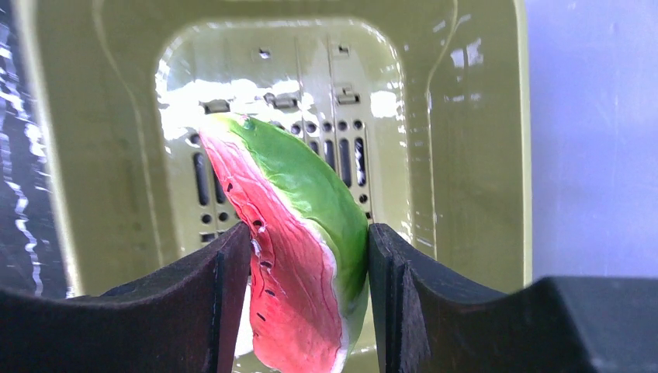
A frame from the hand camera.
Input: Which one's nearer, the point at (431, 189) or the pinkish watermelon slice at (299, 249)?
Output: pinkish watermelon slice at (299, 249)
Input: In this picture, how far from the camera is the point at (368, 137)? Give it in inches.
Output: 13.7
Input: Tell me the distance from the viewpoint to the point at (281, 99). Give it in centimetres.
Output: 32.4
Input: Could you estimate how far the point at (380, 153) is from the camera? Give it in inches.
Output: 13.9
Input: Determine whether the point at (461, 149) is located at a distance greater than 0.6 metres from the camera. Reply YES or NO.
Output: NO
